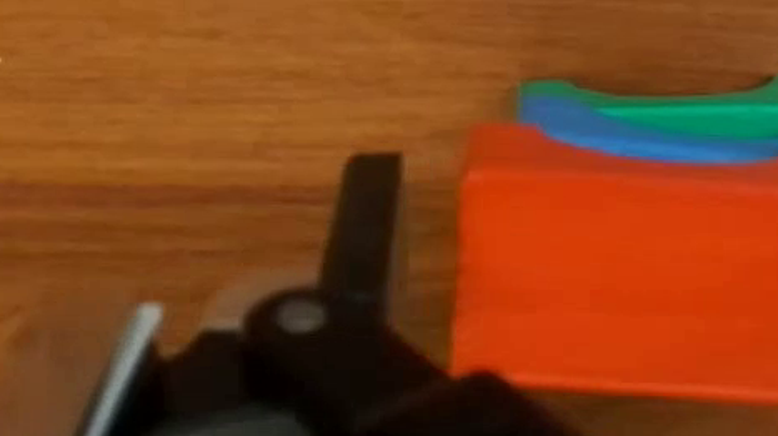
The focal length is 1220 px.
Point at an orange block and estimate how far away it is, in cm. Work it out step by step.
Location: (662, 277)
Opposite edges: (681, 395), (696, 166)
Span in the image = sqrt((696 - 681)^2 + (395 - 166)^2) = 229 px
True span: about 3.3 cm
Depth = focal length * true span / span in the image = 1220 * 3.3 / 229 = 17.6 cm
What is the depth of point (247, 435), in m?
0.110
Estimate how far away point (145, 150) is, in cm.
25.8
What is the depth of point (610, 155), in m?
0.183
